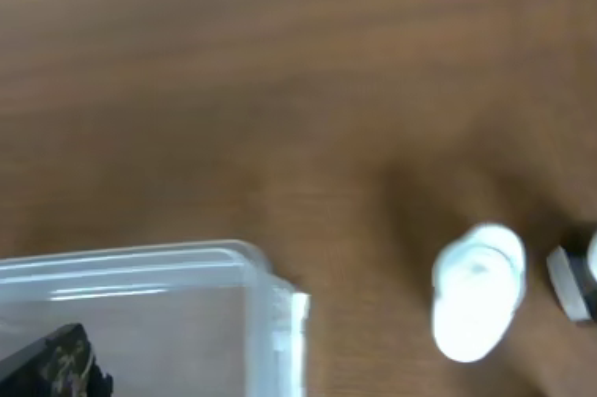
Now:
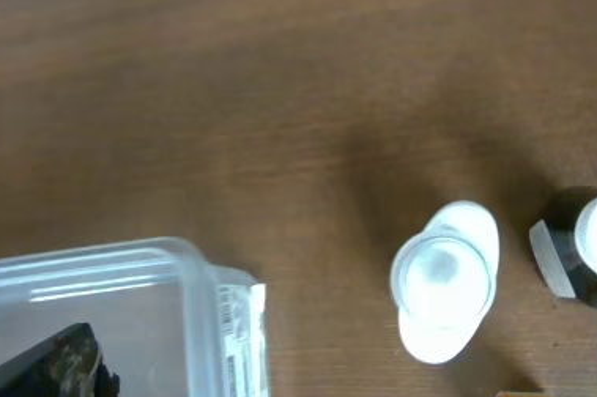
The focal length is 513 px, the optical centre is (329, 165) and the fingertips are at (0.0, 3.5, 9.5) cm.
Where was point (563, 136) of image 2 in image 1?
[579, 177]
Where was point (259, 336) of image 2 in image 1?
[300, 339]
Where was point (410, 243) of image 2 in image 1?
[448, 249]
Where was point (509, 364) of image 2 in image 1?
[524, 381]
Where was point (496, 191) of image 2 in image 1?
[519, 222]
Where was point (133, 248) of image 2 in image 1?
[199, 248]
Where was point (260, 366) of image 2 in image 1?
[300, 366]
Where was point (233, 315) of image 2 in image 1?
[278, 316]
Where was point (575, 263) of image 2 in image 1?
[588, 284]
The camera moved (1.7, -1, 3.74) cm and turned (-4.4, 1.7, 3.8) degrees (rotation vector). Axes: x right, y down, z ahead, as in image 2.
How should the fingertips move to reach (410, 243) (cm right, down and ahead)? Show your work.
Same point in image 1: (448, 249)
Lens distortion: small
Without the rotation = (448, 249) rotated by (4.4, -1.7, -3.8) degrees = (435, 201)
Shift in y = 201 - 243 = -42 px
Pixels from centre = 201 - 165 = 36 px
Depth = (focal length · move down - pixels from centre · move ahead) / shift = (513 · (-1) - 36 · 3.74) / (-42) = (-513 - 134.64) / (-42) = -647.64 / (-42) = 15.4 cm
Right of the camera = (x - centre x) · depth / focal length = (410 - 329) · 15.4 / 513 = 2.4 cm
Down from the camera = (y - centre y) · depth / focal length = (243 - 165) · 15.4 / 513 = 2.3 cm
Offset = (right, down, depth) - fingertips = (2.4, 2.3, 15.4) - (0.0, 3.5, 9.5) = (2.4, -1.2, 5.9) cm
If I closed now, would that point be between the fingertips? no
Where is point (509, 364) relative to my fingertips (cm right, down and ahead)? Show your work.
Same point in image 1: (524, 381)
Lens distortion: small
Without the rotation = (524, 381) rotated by (4.4, -1.7, -3.8) degrees = (514, 322)
Shift in y = 322 - 364 = -42 px
Pixels from centre = 322 - 165 = 157 px
Depth = (focal length · move down - pixels from centre · move ahead) / shift = (513 · (-1) - 157 · 3.74) / (-42) = (-513 - 587.18) / (-42) = -1100.18 / (-42) = 26.2 cm
Right of the camera ≈ 9.3 cm
Down from the camera ≈ 10.3 cm
Offset = (right, down, depth) - fingertips = (9.3, 10.3, 26.2) - (0.0, 3.5, 9.5) = (9.3, 6.8, 16.7) cm
If I closed now, would that point be between the fingertips? no
